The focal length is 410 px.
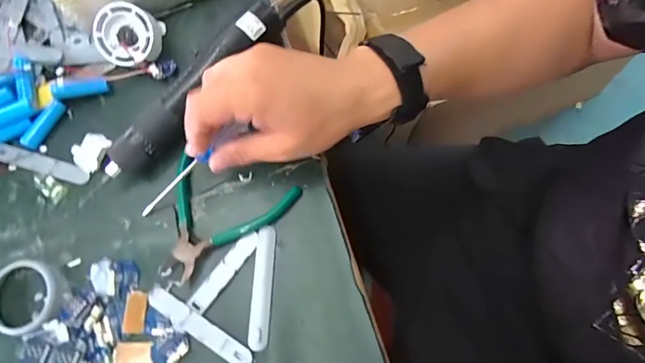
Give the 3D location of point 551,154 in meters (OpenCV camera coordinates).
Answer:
(0.263, -0.032, 0.470)

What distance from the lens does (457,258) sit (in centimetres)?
47.6

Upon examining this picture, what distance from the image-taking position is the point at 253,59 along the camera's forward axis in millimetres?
296

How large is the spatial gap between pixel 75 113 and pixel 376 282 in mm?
370

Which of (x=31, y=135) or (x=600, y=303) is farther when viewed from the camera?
(x=31, y=135)

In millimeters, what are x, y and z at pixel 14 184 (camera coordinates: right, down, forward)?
(-276, 2, 366)

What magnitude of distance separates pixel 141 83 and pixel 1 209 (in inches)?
6.52

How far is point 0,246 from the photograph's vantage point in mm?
350

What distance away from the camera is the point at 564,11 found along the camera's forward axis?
0.334m

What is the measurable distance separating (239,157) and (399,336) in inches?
11.71

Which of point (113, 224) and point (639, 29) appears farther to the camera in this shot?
point (113, 224)

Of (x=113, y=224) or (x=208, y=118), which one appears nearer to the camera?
(x=208, y=118)

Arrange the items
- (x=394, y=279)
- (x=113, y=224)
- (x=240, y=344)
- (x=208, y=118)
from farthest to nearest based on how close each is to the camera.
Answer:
1. (x=394, y=279)
2. (x=113, y=224)
3. (x=240, y=344)
4. (x=208, y=118)

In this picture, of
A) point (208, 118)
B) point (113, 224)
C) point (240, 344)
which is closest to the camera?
point (208, 118)

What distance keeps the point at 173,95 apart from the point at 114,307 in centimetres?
18.1

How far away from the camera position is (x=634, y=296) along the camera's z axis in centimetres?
31.0

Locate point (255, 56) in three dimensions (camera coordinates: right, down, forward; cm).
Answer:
(-4.9, -9.1, 29.8)

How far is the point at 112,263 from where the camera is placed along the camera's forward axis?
1.106ft

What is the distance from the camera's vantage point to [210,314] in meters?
0.324

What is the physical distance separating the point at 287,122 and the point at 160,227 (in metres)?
0.155

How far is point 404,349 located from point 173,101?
0.361 meters

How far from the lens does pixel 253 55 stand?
0.299 m

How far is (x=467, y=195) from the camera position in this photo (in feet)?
1.524
